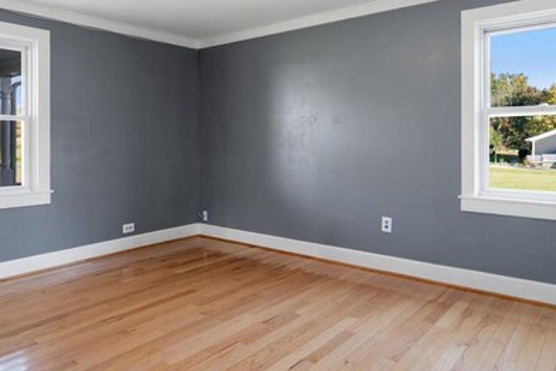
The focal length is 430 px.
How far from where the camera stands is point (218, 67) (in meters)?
5.29

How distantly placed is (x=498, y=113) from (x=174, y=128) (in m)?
3.67

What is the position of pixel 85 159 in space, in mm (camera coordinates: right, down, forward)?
(-1977, -291, 4603)

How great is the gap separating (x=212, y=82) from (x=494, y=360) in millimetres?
4244

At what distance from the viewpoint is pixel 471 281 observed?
11.4ft

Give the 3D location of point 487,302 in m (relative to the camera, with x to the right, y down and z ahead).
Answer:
(1.60, 0.88, 3.26)

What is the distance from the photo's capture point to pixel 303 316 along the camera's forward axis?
3.13 metres

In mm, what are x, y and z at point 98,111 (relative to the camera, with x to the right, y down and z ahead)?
(-1890, -804, 4646)

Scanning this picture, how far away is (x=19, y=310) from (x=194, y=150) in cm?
273

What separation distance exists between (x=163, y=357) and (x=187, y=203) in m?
3.10

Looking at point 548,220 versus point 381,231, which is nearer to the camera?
point 548,220

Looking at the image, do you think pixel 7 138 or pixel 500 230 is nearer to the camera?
pixel 500 230

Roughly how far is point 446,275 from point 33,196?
3.82 meters

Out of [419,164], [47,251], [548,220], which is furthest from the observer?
[47,251]

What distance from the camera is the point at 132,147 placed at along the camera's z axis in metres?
4.97

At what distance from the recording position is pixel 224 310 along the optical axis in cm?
327

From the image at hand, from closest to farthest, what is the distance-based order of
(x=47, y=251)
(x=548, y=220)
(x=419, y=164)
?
1. (x=548, y=220)
2. (x=419, y=164)
3. (x=47, y=251)

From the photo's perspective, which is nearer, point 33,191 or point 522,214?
point 522,214

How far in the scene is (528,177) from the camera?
3.27 m

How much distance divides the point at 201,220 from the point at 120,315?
2.51 meters

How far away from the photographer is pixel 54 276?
415 cm

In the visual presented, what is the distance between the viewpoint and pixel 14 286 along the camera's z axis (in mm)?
3922

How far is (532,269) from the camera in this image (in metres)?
3.19
